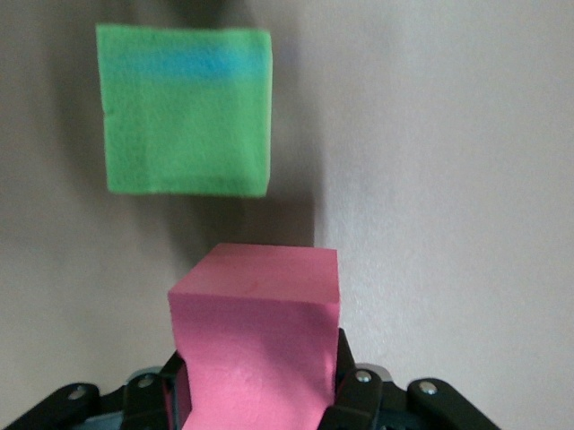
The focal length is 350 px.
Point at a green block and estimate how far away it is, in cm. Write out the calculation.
Position in the image: (186, 93)
Opposite edges: (103, 108), (270, 112)
Span in the image = √((270 - 103)² + (112 - 108)²) = 167 px
True span ≈ 6.7 cm
Depth = focal length · true span / span in the image = 350 · 6.7 / 167 = 14.0 cm
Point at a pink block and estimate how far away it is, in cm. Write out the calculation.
Position in the image: (256, 308)
Opposite edges: (175, 336), (337, 336)
Span in the image = 337 - 175 = 162 px
True span ≈ 5.5 cm
Depth = focal length · true span / span in the image = 350 · 5.5 / 162 = 11.9 cm
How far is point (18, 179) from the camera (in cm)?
18.8
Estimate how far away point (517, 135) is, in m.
0.189
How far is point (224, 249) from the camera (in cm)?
16.4
